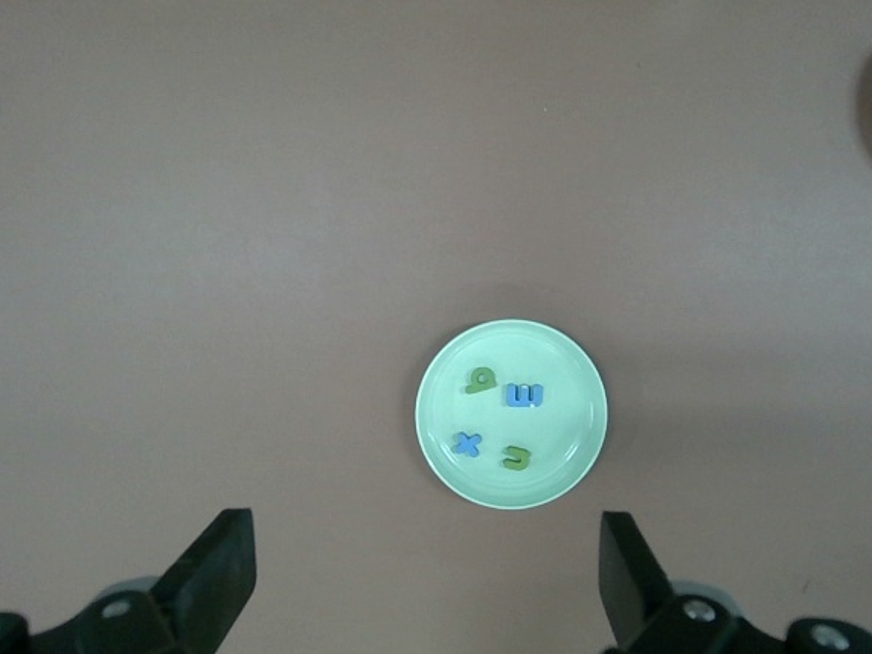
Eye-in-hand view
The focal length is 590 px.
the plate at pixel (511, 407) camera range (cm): 63.5
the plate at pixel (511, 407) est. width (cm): 19.8
